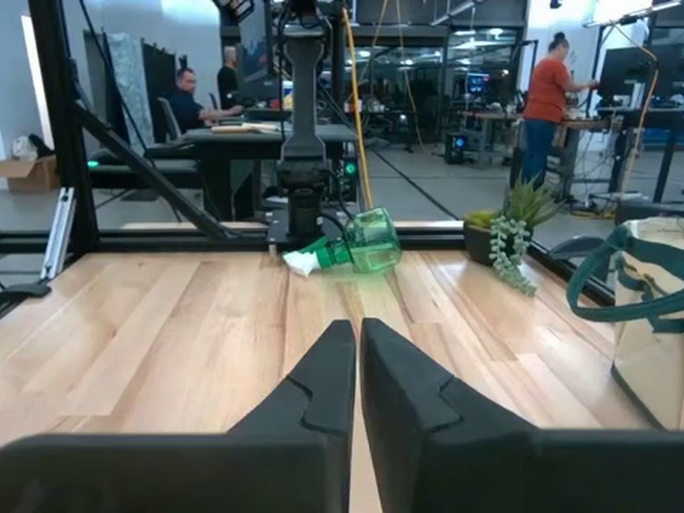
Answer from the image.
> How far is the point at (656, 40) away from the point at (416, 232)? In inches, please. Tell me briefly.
~200.5 in
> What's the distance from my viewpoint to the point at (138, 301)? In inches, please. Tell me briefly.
Around 22.3 in.
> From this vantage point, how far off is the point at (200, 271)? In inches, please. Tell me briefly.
Roughly 26.2 in.
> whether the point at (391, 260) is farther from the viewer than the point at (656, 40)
no
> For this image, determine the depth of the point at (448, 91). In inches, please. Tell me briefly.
The point at (448, 91) sits about 221.7 in away.
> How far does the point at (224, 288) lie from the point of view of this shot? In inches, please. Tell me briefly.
It's 24.0 in away.
